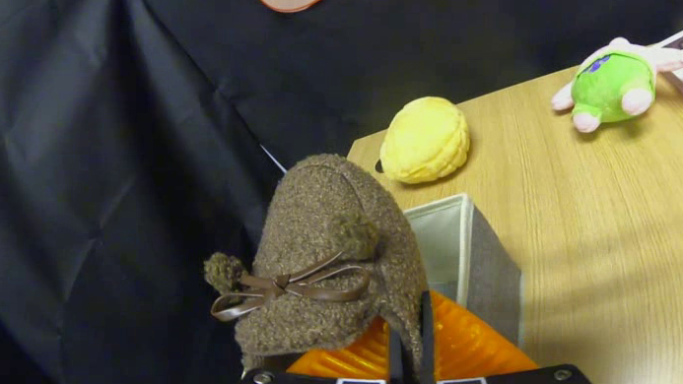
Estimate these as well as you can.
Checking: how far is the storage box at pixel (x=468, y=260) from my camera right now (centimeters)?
20.0cm

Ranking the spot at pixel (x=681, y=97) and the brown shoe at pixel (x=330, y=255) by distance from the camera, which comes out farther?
the spot at pixel (x=681, y=97)

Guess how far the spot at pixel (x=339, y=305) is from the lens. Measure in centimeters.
11.5cm

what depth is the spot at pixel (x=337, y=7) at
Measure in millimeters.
626mm

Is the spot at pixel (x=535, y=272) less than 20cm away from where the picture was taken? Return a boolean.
false

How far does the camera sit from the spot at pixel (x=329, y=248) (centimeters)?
13.3cm

